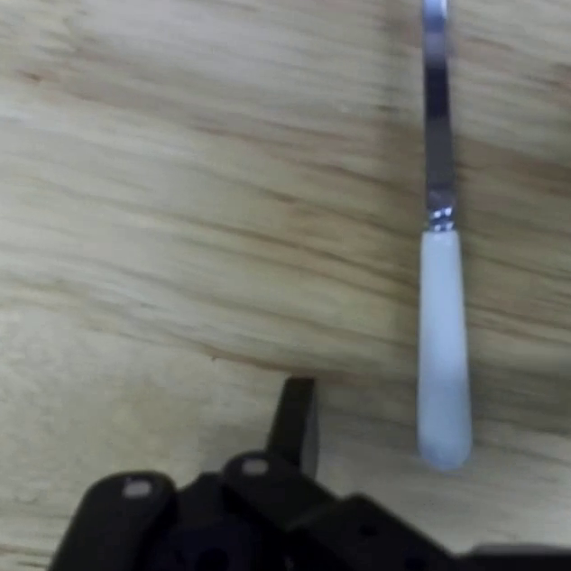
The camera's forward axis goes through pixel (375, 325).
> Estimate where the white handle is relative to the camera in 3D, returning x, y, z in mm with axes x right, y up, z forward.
(16, -17, 158)
